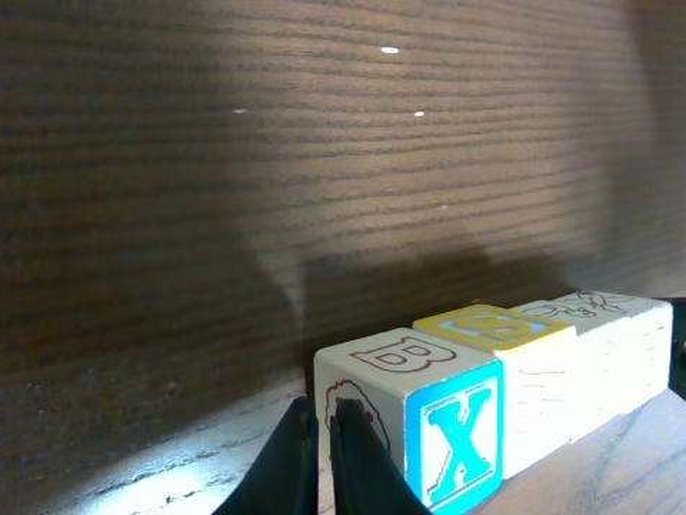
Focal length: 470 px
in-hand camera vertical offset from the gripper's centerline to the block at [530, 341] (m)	up by 0.010
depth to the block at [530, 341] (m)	0.103
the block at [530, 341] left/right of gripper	right
